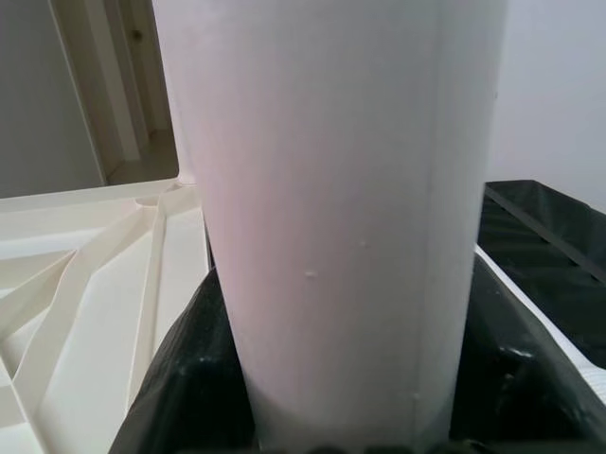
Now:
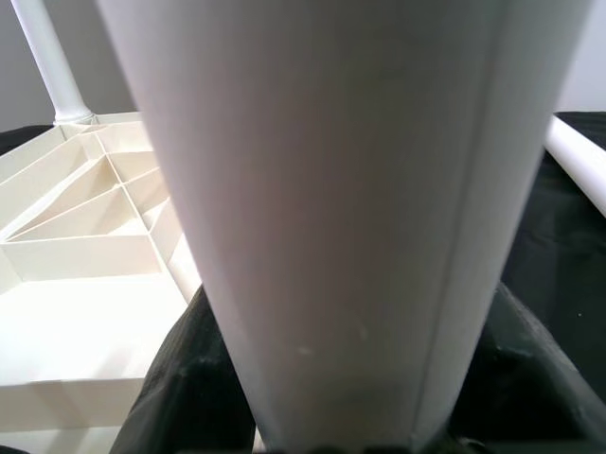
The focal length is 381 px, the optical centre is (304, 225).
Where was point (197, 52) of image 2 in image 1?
out of view
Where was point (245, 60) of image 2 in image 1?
out of view
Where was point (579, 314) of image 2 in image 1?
out of view
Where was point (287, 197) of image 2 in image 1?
out of view
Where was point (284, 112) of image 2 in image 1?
out of view
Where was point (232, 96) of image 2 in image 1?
out of view
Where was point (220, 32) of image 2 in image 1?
out of view
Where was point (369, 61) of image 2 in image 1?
out of view
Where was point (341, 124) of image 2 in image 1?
out of view
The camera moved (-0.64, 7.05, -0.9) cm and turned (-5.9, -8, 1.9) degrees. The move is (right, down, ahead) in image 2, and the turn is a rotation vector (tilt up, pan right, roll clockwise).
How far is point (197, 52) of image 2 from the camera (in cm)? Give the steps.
Match in image 1: out of view, so can't triangulate
Depth ≈ 4.4 cm
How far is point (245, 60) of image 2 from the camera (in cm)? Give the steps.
Match in image 1: out of view, so can't triangulate
Depth ≈ 4.3 cm
